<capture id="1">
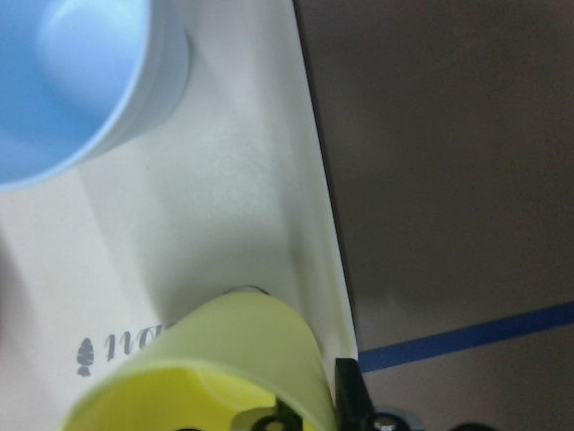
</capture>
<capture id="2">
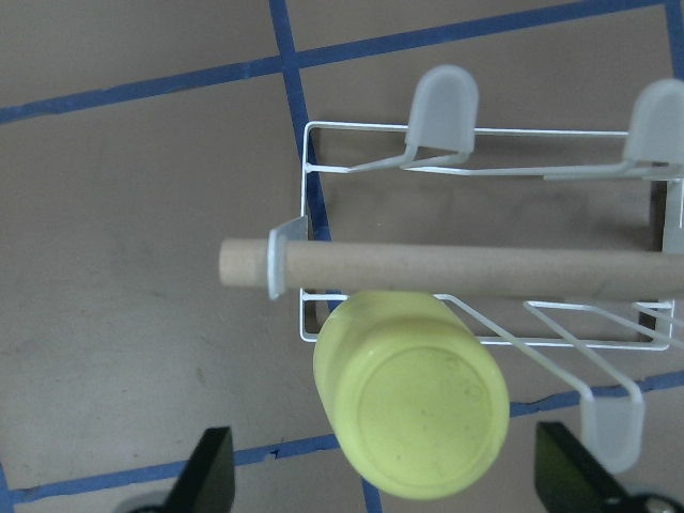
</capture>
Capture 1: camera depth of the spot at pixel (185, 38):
16.5 cm
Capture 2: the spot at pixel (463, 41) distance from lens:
30.0 cm
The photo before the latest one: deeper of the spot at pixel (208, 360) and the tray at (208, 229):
the tray at (208, 229)
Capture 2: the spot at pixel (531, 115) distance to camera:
30.4 cm
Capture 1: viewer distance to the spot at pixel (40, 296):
18.9 cm
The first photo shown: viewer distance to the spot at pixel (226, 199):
18.2 cm
